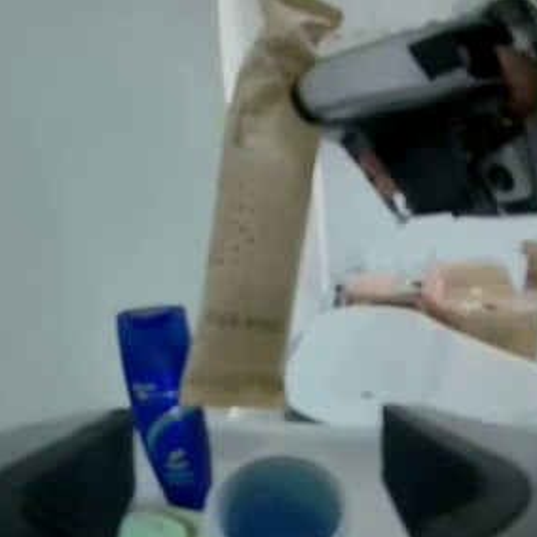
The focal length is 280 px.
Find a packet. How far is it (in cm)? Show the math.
Position in the image: (240, 346)
Edges: (219, 192), (308, 205)
Apparent span = sqrt((308 - 219)^2 + (205 - 192)^2) = 90 px
Actual span: about 4.1 cm
Depth = focal length * actual span / apparent span = 280 * 4.1 / 90 = 12.8 cm
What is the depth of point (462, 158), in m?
0.137
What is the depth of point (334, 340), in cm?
126.8
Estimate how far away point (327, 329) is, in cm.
129.2
